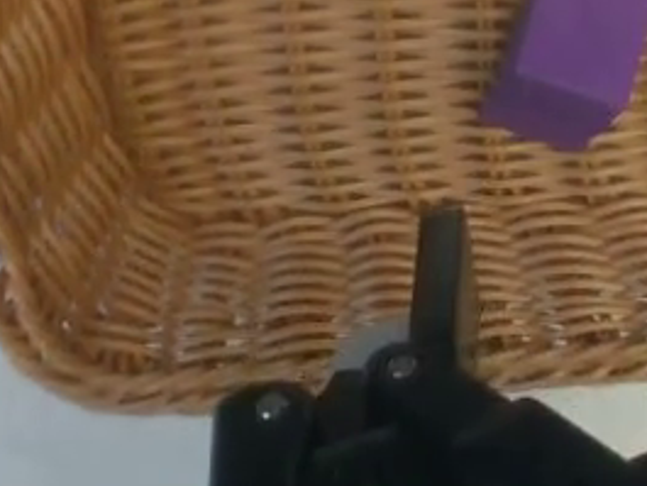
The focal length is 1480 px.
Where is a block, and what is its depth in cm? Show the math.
Pixel: (562, 89)
Edges: (523, 15), (641, 61)
Apparent size = √((641 − 523)² + (61 − 15)²) = 127 px
Real size ≈ 3.1 cm
Distance from the camera = focal length × real size / apparent size = 1480 × 3.1 / 127 = 36.1 cm
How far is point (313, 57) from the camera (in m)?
0.39
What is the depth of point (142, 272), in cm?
40.2
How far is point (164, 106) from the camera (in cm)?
39.4
